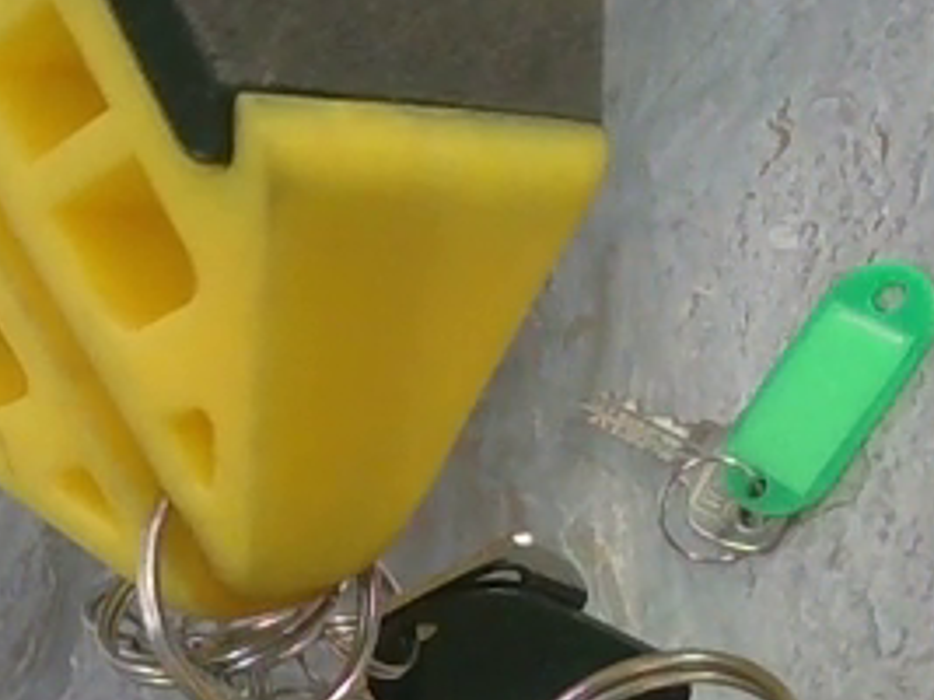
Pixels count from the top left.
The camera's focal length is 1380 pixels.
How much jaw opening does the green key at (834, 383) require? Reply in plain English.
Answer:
The physical width of the green key at (834, 383) comes out to 2.0 cm.
